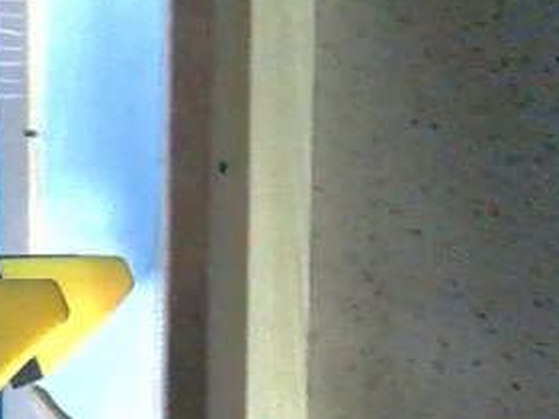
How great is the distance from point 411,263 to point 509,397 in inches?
1.91

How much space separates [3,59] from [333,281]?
1.900 ft

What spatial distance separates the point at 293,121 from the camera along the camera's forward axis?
284 millimetres

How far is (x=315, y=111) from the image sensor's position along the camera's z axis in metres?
0.281

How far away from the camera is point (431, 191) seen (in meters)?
0.231

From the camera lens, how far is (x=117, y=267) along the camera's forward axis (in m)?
0.348

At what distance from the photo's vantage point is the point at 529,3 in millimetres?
200

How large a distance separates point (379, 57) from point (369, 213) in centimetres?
4.9

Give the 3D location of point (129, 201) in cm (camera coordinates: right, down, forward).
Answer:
(-8.7, -0.5, 44.7)

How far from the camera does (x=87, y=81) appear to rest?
511 mm

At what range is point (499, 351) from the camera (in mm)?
211

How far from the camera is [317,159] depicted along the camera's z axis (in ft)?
0.922

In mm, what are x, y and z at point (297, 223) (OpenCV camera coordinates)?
(6, 5, 286)

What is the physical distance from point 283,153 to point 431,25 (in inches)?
3.02

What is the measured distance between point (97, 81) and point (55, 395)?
9.30 inches

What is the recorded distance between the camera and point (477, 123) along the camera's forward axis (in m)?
0.215

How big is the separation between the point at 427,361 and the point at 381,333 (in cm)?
2.2

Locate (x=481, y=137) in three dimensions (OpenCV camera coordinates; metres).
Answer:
(0.052, -0.019, 0.215)
